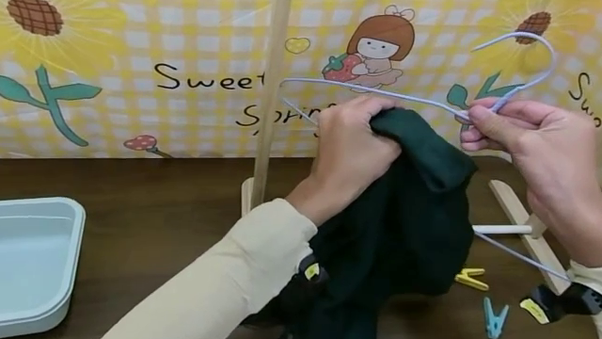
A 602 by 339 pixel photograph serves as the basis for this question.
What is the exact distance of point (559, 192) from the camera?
13.77 inches

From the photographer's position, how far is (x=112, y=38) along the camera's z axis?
50.8cm

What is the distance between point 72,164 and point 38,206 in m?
0.199

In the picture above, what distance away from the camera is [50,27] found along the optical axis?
0.492 meters

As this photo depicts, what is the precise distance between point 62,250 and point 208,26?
1.064 feet

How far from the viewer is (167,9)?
1.563 ft

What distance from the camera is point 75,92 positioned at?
589 mm

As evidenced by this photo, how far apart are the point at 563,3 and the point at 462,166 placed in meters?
0.351

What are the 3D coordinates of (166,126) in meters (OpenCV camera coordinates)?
(-0.194, -0.070, 0.659)

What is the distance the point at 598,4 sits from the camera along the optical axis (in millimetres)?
599

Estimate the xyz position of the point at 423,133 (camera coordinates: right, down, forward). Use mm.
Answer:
(117, -39, 435)

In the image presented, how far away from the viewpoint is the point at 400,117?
438 mm

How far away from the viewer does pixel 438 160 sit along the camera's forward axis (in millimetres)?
416

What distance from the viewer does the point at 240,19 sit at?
1.631 feet

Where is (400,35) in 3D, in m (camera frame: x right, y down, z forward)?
(0.131, -0.195, 0.582)
